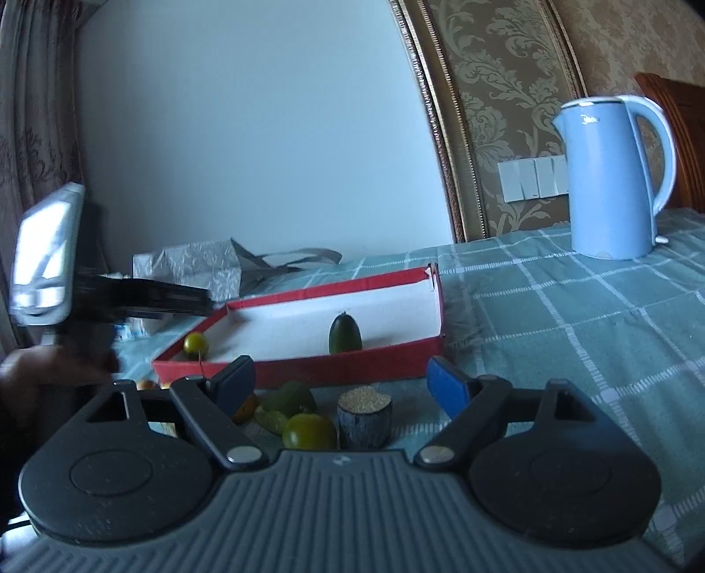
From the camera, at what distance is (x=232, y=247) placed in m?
0.596

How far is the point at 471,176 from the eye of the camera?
0.641 metres

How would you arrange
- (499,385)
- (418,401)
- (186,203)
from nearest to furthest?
(499,385)
(418,401)
(186,203)

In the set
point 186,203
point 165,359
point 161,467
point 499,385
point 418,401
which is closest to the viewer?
point 161,467

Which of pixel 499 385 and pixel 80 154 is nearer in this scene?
pixel 499 385

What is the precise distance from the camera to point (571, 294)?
0.302m

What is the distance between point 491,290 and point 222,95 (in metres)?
0.868

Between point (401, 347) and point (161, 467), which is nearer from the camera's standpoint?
point (161, 467)

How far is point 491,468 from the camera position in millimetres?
49

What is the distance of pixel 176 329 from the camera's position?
535 millimetres

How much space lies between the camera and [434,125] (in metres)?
0.619

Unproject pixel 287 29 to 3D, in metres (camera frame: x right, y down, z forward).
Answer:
(-0.143, -0.681, 0.694)

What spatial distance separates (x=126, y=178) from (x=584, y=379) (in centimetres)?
129.8

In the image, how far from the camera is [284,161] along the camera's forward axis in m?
0.820

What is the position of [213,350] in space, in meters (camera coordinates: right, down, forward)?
(-0.166, 0.092, 0.402)

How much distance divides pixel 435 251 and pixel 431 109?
1.005ft

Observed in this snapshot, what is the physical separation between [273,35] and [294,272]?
663 millimetres

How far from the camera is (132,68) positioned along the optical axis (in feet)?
2.711

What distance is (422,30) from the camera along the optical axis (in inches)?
21.90

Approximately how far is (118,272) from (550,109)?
149.8cm

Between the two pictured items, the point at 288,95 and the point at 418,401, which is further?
the point at 288,95

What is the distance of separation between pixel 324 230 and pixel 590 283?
65.4 cm

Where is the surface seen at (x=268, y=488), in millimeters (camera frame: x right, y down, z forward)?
(-12, 36, 47)
